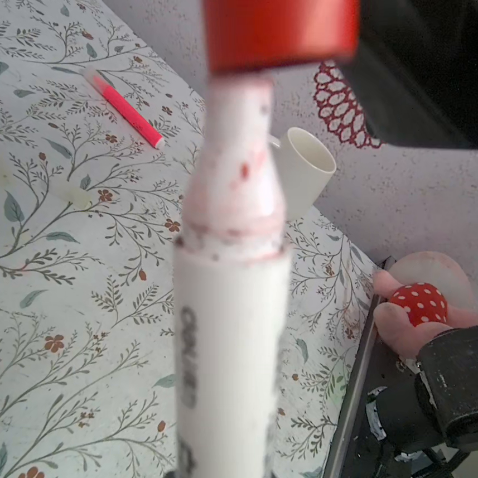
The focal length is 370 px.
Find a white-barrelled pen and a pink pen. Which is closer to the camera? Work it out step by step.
White-barrelled pen: at (233, 257), depth ≈ 4.4 cm
Pink pen: at (106, 90), depth ≈ 47.2 cm
Depths: 4.4 < 47.2
Closer: white-barrelled pen
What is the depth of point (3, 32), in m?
0.45
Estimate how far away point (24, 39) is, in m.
0.46
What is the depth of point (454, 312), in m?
0.49
